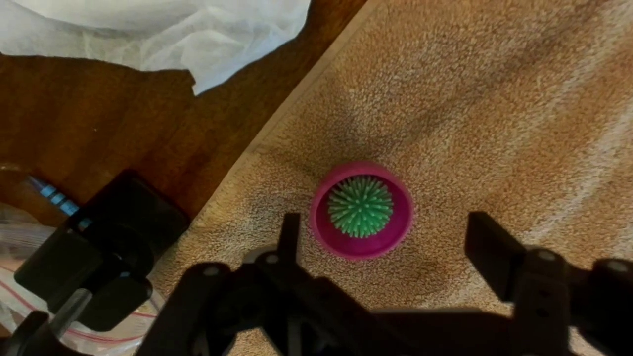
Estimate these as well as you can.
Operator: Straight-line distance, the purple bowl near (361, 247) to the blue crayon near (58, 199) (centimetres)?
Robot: 19.5
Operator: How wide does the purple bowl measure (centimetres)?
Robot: 5.8
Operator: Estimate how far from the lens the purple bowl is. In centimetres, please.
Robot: 21.7
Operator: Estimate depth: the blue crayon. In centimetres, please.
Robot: 23.2
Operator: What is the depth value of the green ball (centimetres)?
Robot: 20.4
